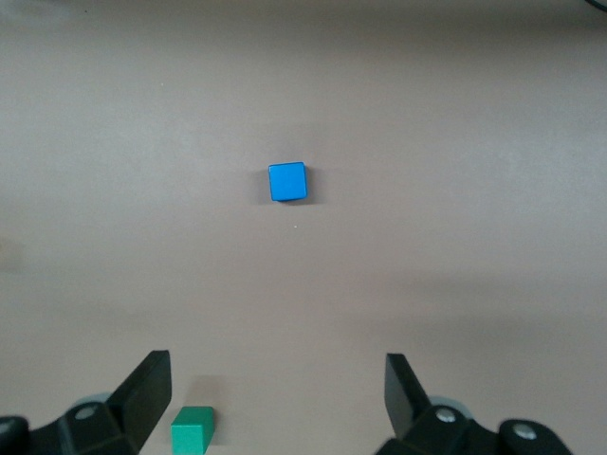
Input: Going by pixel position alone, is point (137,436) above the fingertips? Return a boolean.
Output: false
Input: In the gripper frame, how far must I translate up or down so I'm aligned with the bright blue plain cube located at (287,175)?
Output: up: 9.2 cm
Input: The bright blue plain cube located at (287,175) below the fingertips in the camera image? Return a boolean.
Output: false
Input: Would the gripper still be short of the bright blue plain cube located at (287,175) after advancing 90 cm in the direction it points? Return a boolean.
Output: false
